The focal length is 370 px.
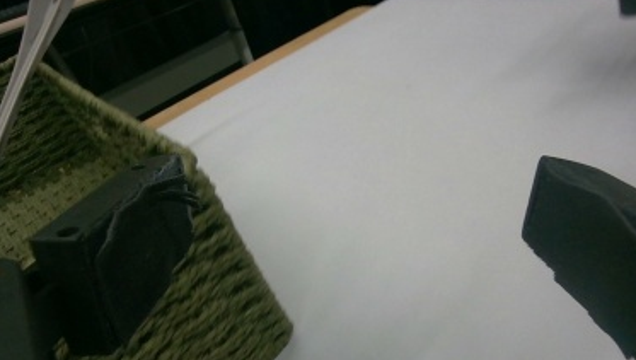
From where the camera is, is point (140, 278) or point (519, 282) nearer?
point (140, 278)

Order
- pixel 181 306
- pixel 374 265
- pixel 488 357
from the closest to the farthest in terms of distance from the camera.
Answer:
pixel 181 306 < pixel 488 357 < pixel 374 265

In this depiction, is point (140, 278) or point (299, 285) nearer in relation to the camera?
point (140, 278)

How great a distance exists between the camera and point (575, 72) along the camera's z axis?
337mm

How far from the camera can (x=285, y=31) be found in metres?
2.469

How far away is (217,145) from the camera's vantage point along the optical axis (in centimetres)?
38.9

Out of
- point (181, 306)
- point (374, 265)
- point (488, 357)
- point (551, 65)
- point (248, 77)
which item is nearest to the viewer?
point (181, 306)

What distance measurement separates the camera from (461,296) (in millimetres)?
194

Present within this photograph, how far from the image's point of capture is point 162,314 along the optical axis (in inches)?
5.58

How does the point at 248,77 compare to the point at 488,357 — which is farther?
the point at 248,77

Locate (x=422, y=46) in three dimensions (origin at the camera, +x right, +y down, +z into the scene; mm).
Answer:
(132, -168, 466)

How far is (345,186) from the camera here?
287mm

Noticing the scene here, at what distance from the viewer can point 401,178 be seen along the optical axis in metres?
0.279

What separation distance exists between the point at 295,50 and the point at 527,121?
1.317ft

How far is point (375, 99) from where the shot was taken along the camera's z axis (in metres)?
0.385

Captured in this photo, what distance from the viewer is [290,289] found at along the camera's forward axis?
226 mm

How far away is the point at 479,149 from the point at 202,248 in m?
0.226

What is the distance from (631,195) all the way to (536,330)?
5.17 inches

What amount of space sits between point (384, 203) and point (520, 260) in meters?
0.094

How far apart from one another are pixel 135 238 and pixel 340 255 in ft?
0.573

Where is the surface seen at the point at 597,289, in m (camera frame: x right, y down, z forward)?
(0.054, 0.021, 0.069)

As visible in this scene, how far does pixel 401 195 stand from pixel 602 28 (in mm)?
337

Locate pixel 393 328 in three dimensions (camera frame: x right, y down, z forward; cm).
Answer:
(3.9, 7.7, 19.0)
